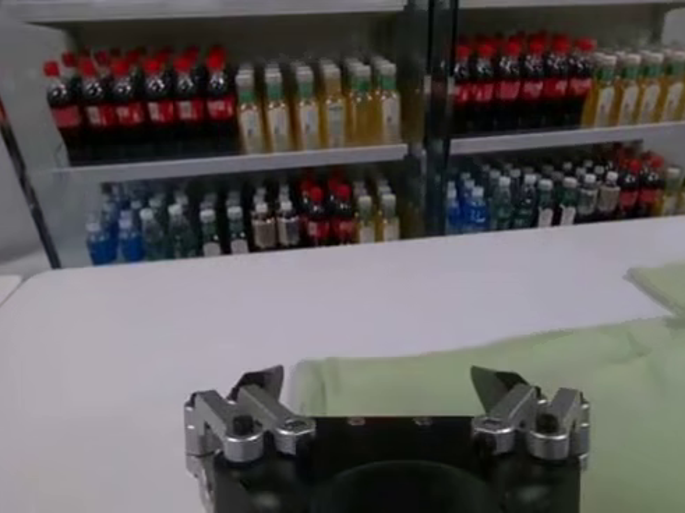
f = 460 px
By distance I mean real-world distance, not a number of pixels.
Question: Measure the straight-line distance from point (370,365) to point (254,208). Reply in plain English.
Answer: The direct distance between point (370,365) and point (254,208) works out to 99.9 cm.

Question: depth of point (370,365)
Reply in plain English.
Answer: Point (370,365) is at a depth of 37.3 cm.

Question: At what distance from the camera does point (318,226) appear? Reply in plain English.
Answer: Point (318,226) appears at a camera distance of 130.7 cm.

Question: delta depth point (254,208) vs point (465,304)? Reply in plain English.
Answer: Taking point (465,304) as the reference, point (254,208) is farther away by 86.6 cm.

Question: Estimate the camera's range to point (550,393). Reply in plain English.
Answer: Point (550,393) lies at roughly 33.8 cm from the camera.

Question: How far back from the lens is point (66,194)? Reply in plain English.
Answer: Point (66,194) has a depth from the camera of 120.1 cm.

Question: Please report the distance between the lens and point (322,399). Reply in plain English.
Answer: The distance from the camera to point (322,399) comes out to 34.4 cm.

